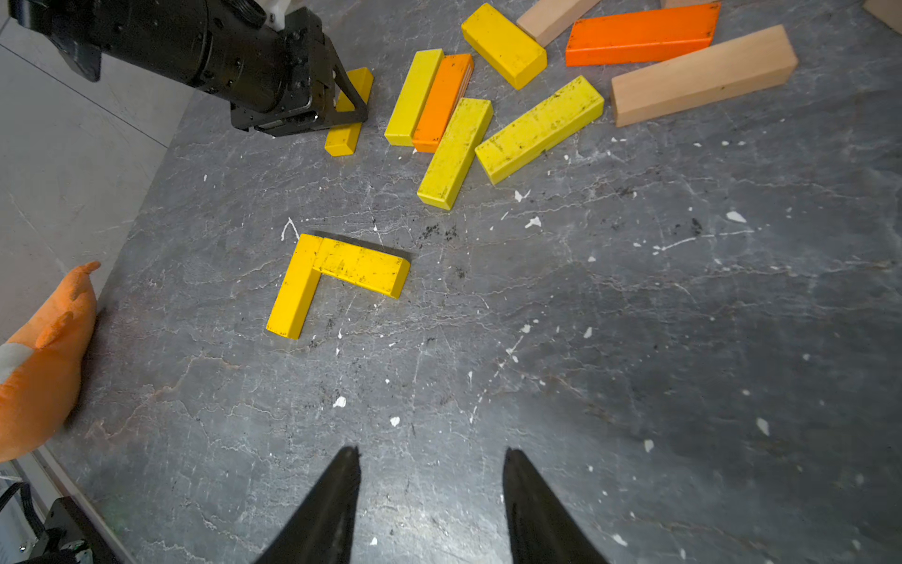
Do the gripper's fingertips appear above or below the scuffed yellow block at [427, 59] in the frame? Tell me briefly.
In the frame, the gripper's fingertips are below the scuffed yellow block at [427, 59].
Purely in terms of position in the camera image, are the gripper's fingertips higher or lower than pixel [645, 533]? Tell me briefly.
The gripper's fingertips are higher in the camera image.
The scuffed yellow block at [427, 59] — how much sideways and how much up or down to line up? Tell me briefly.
Move the gripper 0.9 cm to the left and 13.0 cm up.
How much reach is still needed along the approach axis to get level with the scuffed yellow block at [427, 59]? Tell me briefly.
It's 29.5 cm.
